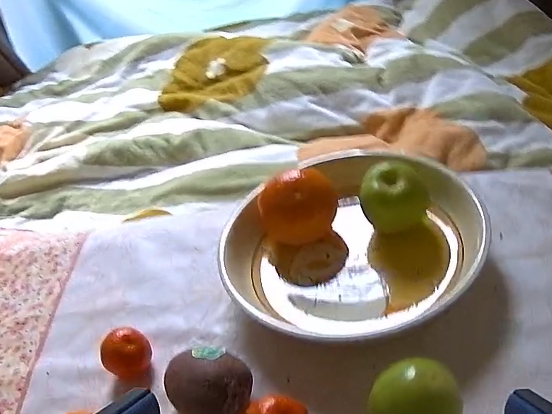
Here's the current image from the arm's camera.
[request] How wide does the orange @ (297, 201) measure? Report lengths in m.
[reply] 0.062 meters
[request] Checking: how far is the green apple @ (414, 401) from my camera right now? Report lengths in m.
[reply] 0.277 meters
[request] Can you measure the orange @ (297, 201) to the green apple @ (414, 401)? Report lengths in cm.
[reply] 18.8 centimeters
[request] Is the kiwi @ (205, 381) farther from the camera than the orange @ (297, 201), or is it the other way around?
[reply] The orange
